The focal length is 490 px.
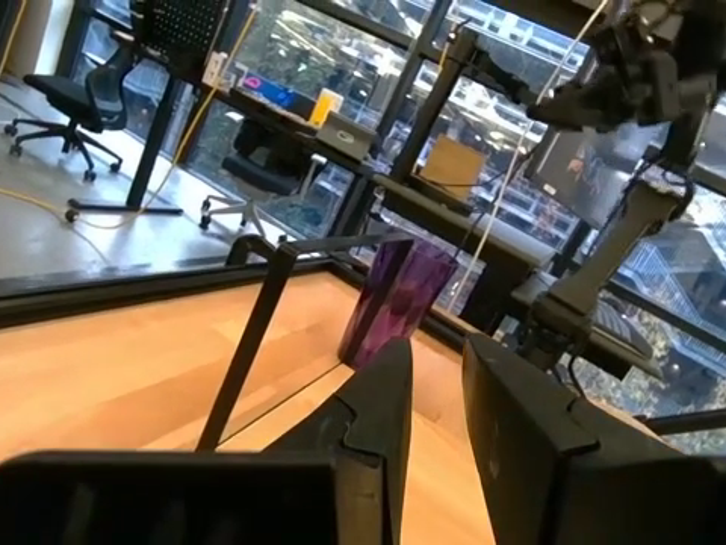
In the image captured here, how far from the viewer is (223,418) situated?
259 millimetres

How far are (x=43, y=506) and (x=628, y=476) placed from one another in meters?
0.048

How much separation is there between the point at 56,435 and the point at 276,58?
3076 mm

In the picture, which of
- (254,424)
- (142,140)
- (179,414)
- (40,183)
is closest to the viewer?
(254,424)

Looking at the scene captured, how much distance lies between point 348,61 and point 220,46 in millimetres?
1018

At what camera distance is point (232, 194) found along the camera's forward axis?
3079 millimetres

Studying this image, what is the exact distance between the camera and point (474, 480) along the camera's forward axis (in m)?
0.370

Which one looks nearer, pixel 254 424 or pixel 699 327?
pixel 254 424

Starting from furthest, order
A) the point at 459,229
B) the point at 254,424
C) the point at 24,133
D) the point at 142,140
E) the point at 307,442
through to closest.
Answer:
the point at 142,140 > the point at 24,133 > the point at 459,229 > the point at 254,424 > the point at 307,442

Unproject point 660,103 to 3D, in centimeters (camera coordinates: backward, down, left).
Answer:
(-45.3, -16.1, -28.3)

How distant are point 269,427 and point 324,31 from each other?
299.6cm

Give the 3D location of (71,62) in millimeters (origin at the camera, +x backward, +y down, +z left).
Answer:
(-3328, -1397, 1940)

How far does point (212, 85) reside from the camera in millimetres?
2002

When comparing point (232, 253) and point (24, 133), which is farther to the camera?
point (24, 133)

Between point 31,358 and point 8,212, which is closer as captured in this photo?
point 31,358

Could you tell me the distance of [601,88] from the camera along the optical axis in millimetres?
494

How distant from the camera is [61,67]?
3336mm

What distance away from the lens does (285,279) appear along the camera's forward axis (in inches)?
9.35

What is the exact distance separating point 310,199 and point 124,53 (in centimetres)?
117.6

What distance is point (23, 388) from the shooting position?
1.042ft

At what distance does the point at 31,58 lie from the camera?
328.8 cm

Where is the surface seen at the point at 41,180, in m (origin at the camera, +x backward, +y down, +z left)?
(-2.459, -0.450, 1.581)

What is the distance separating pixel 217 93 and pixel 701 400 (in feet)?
9.342
